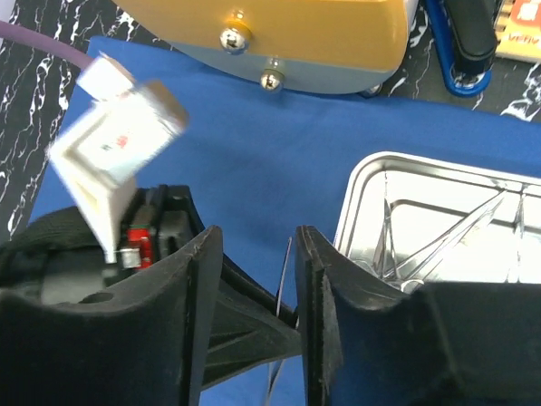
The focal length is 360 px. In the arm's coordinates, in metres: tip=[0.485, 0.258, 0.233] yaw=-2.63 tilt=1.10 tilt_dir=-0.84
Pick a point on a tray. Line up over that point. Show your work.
Tray: pixel (472, 224)
Spot straight below the gripper: (341, 243)
Gap right in the image ~ 0.108 m
Gap up in the image ~ 0.015 m
Image right, in the arm's axes = (cos(yaw), sin(yaw)) = (cos(-2.63), sin(-2.63)) = (-0.872, -0.490)
Image up, in the arm's axes = (-sin(yaw), cos(yaw)) = (0.490, -0.872)
Move = gap right * image right + gap up * image up = 0.108 * (-0.872, -0.490) + 0.015 * (0.490, -0.872) = (-0.087, -0.066) m
Target = tip + move = (0.485, 0.258) + (-0.087, -0.066) = (0.398, 0.192) m
Distance to move = sqrt((-0.087)**2 + (-0.066)**2) = 0.109 m
Lined up already (within 0.02 m)? 0.109 >= 0.02, so no
